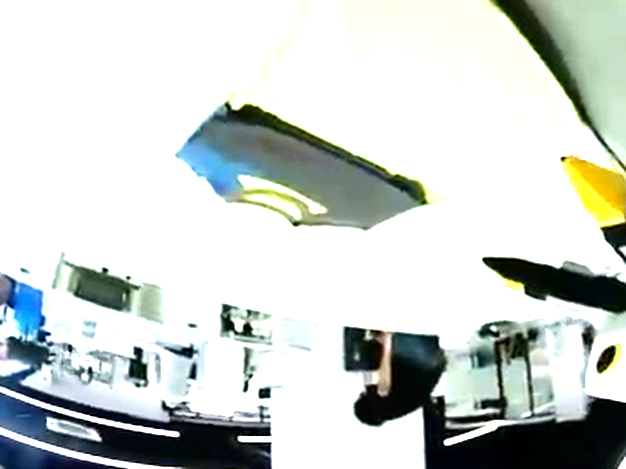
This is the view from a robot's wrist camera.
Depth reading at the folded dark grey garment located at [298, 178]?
0.50 m
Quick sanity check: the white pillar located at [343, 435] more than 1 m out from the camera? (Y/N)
Y
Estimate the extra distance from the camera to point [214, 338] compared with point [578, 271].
2.27 m
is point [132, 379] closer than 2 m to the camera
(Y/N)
N
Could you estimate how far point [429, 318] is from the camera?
1.45 m
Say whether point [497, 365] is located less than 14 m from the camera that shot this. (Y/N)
Y
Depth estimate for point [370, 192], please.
0.52 m
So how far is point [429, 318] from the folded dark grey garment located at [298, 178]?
1.14 m
